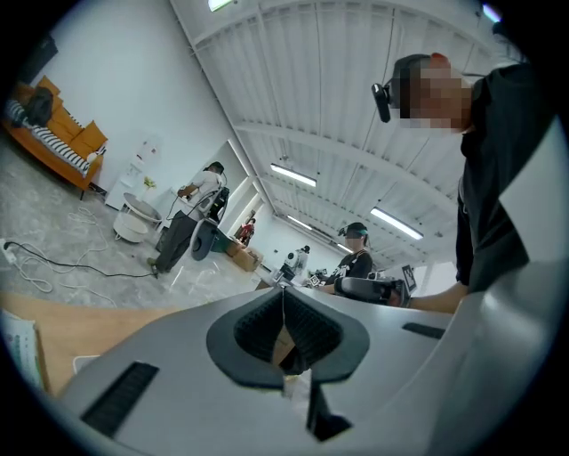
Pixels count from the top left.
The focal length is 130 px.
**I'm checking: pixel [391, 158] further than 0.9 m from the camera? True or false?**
True.

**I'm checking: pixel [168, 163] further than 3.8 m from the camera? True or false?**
False.

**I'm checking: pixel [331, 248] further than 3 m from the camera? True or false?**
True.

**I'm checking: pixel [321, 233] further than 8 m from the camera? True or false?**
False.

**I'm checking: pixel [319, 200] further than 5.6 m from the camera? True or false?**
False.

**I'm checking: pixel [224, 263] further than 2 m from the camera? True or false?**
True.

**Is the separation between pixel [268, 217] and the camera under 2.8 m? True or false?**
False.

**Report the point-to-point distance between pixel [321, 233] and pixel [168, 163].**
Somewhere around 5.29 m.

